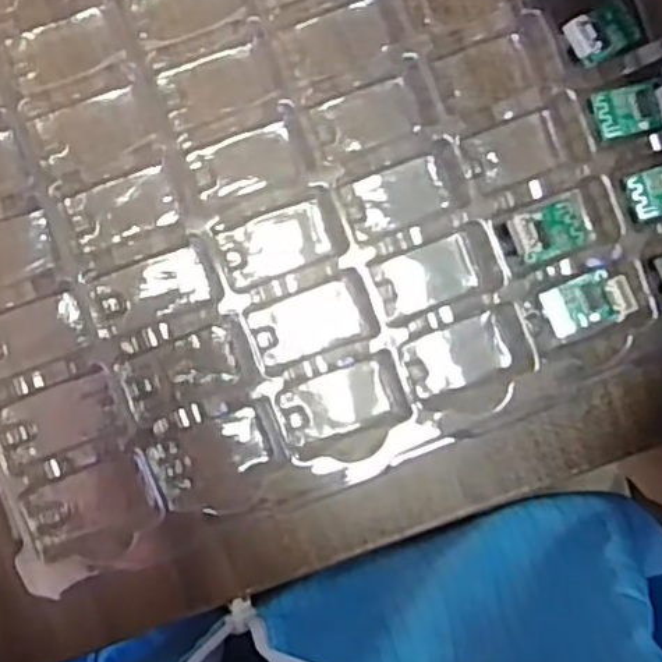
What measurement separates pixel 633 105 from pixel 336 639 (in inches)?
8.28

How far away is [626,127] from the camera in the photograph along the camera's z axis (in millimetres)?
322

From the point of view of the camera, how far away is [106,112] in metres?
0.297

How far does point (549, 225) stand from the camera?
31.7 cm

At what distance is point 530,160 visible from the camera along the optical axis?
0.320 meters

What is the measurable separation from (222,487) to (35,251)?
104 mm

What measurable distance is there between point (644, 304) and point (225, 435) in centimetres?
15.0

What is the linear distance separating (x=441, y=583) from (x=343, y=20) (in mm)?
194

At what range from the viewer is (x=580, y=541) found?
0.305 metres

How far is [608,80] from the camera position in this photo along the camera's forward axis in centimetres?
31.9

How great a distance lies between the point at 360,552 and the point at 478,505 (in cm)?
4.5

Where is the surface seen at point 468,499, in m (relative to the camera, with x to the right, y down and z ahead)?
(0.048, 0.059, 0.318)

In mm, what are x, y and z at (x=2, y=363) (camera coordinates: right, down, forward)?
(-113, 11, 287)

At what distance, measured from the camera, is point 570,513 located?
0.318 m

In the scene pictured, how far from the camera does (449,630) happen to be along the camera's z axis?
0.264m

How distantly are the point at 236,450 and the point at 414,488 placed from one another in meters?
0.064

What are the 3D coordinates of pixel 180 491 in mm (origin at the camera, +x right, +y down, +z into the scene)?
(-52, 55, 296)

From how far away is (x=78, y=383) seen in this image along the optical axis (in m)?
0.292
